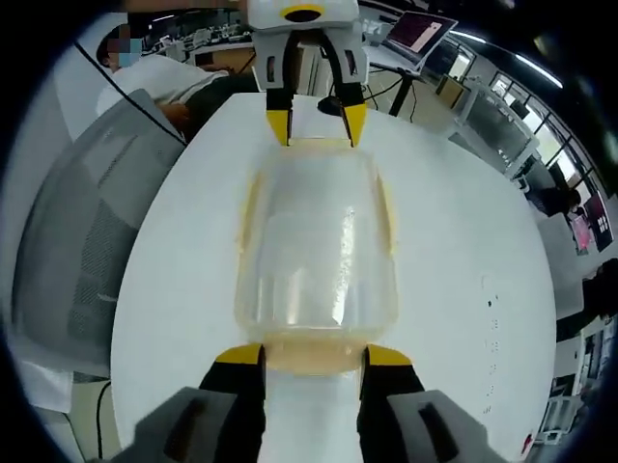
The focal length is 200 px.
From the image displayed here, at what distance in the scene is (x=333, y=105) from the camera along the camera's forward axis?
37.7 cm

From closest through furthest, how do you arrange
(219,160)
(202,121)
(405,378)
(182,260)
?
(405,378) < (182,260) < (219,160) < (202,121)

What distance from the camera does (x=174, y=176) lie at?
0.27 m

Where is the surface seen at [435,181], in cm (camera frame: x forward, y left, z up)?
(34.7, -25.7, 13.6)

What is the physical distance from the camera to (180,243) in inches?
9.00

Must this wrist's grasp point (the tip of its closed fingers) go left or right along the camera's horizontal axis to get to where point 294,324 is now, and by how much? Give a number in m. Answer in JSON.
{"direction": "left", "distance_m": 0.025}

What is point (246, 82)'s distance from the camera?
0.62 meters

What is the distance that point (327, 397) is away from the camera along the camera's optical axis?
17.7 cm

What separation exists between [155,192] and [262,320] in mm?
298

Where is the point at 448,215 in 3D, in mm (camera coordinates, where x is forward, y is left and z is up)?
(312, -257, 59)

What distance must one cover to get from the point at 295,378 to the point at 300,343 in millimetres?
111

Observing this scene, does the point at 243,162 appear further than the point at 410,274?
Yes

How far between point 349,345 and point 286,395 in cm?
12.9

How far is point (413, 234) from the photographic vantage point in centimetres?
28.0

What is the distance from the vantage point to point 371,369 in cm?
7.8

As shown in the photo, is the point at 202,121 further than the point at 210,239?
Yes

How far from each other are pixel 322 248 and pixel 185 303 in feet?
0.56

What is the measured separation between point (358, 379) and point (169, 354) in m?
0.22

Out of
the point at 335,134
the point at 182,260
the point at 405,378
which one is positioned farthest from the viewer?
the point at 335,134

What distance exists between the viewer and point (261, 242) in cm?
19.8

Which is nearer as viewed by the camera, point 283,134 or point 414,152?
point 283,134

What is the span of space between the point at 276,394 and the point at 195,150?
1.312ft

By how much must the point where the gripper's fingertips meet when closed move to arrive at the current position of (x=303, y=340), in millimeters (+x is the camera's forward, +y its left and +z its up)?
(-16, 15, 0)

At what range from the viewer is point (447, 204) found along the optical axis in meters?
0.33

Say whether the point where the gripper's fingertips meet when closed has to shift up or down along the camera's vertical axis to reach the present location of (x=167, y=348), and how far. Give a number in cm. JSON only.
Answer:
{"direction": "down", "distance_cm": 6.3}

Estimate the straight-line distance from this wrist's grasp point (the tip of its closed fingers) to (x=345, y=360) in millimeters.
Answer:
26

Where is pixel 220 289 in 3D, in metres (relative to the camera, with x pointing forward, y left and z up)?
(0.213, 0.102, -0.049)
